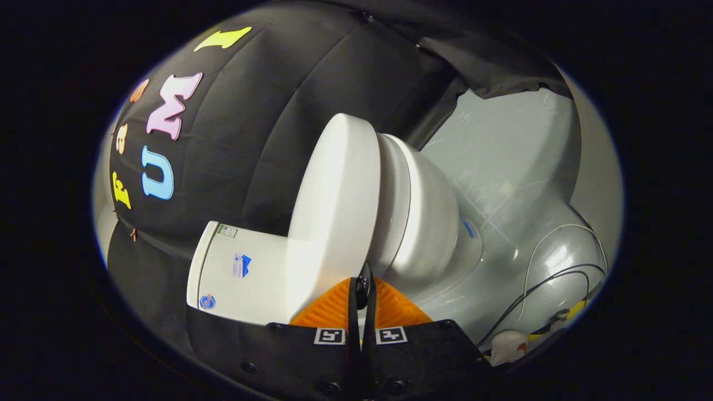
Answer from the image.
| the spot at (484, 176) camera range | 0.48 m |
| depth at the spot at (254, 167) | 0.64 m |
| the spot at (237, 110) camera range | 0.46 m |
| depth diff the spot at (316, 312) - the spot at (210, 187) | -0.53 m |
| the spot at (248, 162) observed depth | 0.62 m |
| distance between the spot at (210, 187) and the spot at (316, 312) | 0.87 m |
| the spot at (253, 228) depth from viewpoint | 0.85 m |
